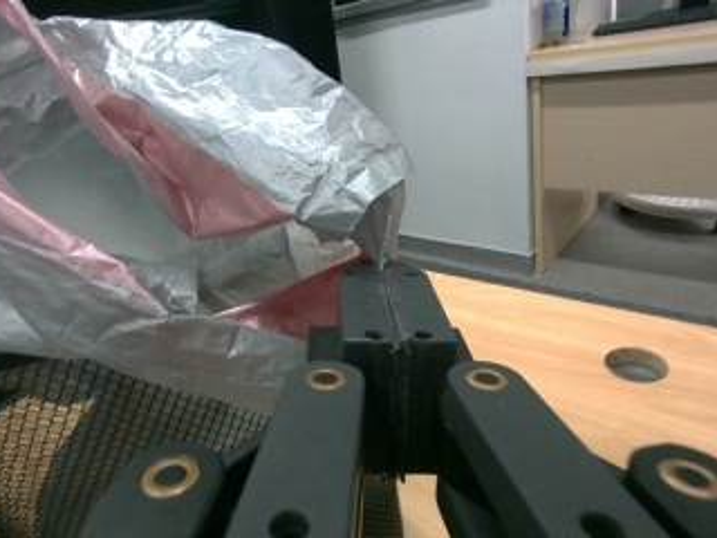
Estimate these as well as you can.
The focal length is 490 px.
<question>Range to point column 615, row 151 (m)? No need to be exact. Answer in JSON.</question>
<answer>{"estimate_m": 1.4}</answer>
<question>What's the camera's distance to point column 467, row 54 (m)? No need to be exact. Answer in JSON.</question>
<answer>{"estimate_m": 1.5}</answer>
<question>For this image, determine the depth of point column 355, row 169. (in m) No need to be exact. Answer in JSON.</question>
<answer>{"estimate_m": 0.1}</answer>
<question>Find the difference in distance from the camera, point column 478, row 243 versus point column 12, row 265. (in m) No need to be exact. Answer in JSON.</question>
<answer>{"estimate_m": 1.7}</answer>
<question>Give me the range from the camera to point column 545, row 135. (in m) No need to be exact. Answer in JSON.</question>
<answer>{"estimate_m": 1.5}</answer>
